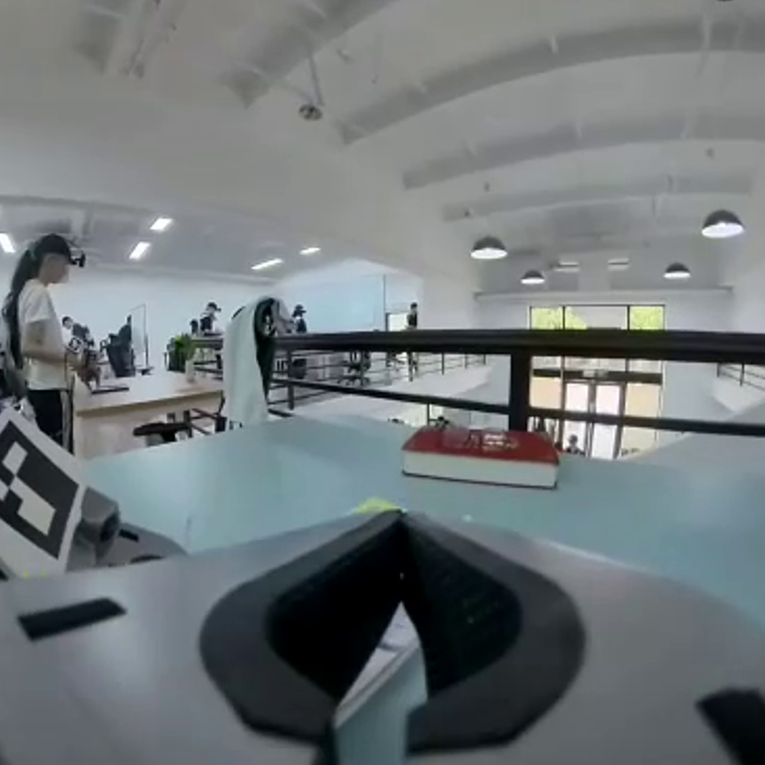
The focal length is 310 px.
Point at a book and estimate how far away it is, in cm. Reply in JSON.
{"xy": [515, 459], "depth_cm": 50.5}
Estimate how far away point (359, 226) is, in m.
4.464
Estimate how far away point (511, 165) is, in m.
4.041
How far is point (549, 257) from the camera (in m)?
6.135
